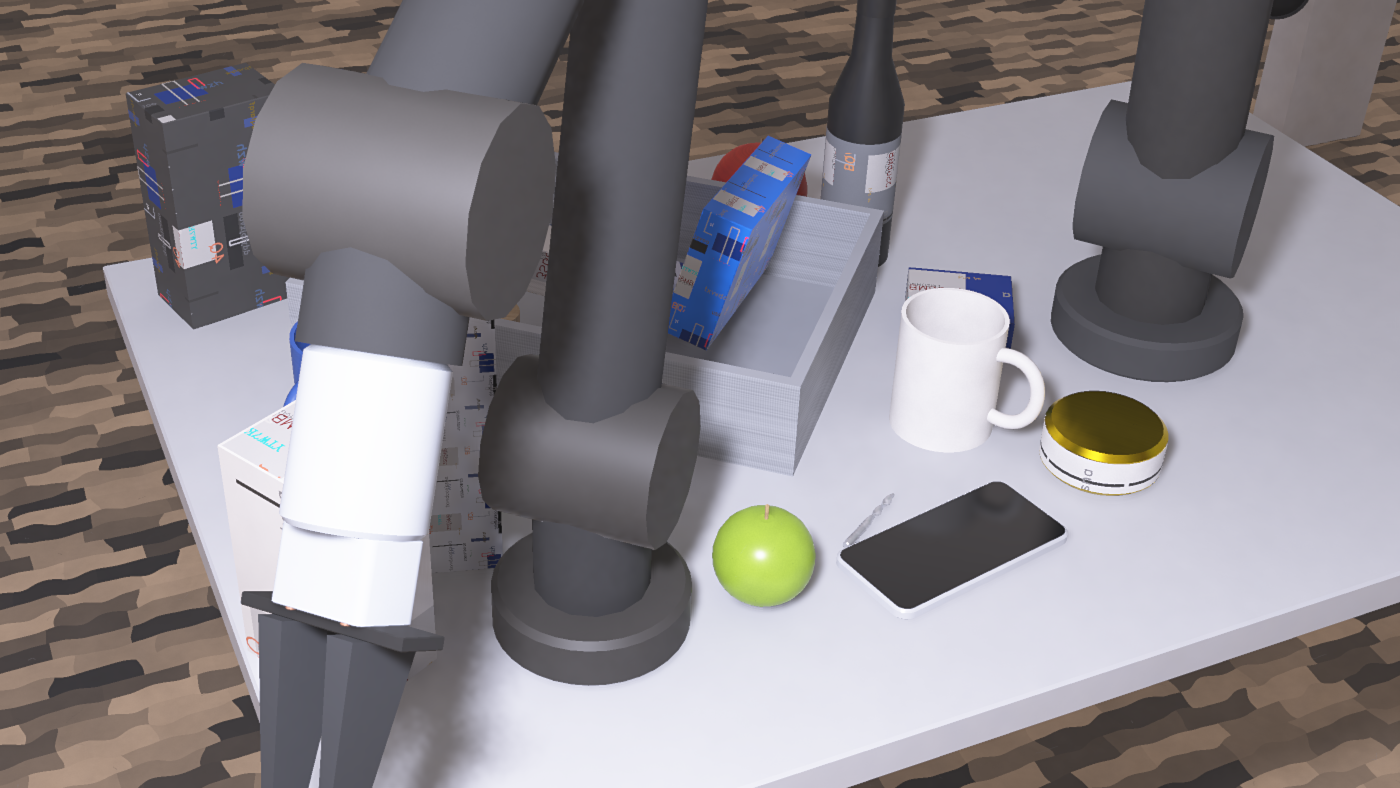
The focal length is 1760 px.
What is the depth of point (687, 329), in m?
1.249
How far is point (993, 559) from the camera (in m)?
1.135
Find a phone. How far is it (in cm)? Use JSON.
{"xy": [951, 549], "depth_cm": 114.2}
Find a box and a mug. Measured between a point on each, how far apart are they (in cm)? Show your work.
Box: at (201, 192), depth ≈ 128.5 cm
Mug: at (954, 374), depth ≈ 120.5 cm
Offset across the image ≈ 55.5 cm
Depth offset = 128.5 − 120.5 = 8.0 cm
Distance = √(offset across the image² + depth offset²) = √(55.5² + 8.0²) = 56.1 cm
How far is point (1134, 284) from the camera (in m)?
1.318
